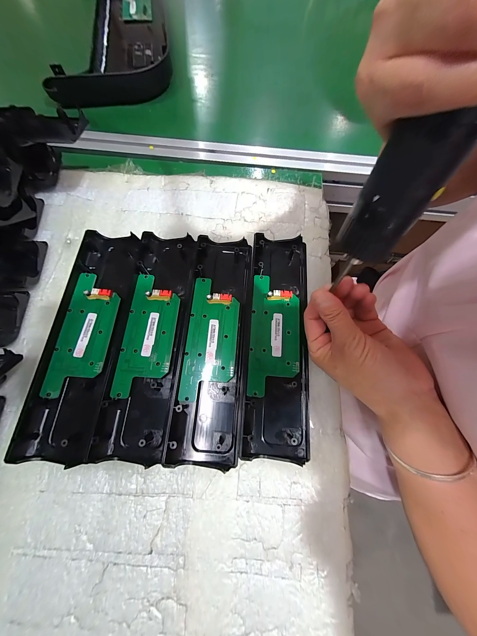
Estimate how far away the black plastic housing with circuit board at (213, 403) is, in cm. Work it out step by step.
Endpoints: (221, 242), (200, 466)
Actual size ≈ 24.9 cm
Size in the image = √((221 − 200)² + (466 − 242)²) = 225 px
Focal length ≈ 220 px
Distance from the camera = focal length × actual size / size in the image = 220 × 24.9 / 225 = 24.3 cm
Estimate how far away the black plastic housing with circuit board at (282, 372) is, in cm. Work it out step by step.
Endpoints: (275, 241), (275, 459)
Actual size ≈ 24.1 cm
Size in the image = 459 − 241 = 218 px
Distance from the camera = focal length × actual size / size in the image = 220 × 24.1 / 218 = 24.3 cm
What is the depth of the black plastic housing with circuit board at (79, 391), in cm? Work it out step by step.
Endpoints: (120, 238), (45, 461)
Actual size ≈ 25.6 cm
Size in the image = √((120 − 45)² + (461 − 238)²) = 235 px
Distance from the camera = focal length × actual size / size in the image = 220 × 25.6 / 235 = 24.0 cm
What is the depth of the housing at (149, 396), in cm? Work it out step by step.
Endpoints: (173, 239), (124, 461)
Actual size ≈ 25.1 cm
Size in the image = √((173 − 124)² + (461 − 239)²) = 227 px
Distance from the camera = focal length × actual size / size in the image = 220 × 25.1 / 227 = 24.3 cm
